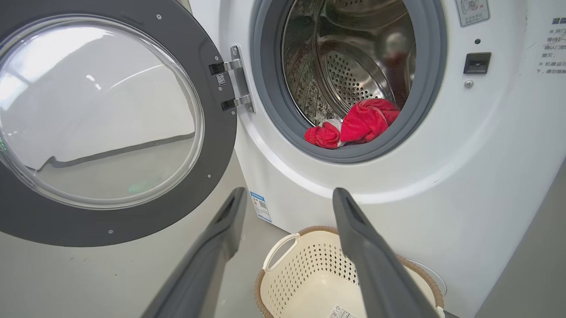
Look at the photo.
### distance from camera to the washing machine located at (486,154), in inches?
10 in

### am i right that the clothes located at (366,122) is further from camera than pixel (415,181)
yes

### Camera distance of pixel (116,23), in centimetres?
32 cm

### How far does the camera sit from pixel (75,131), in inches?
13 in

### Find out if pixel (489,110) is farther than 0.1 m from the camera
yes

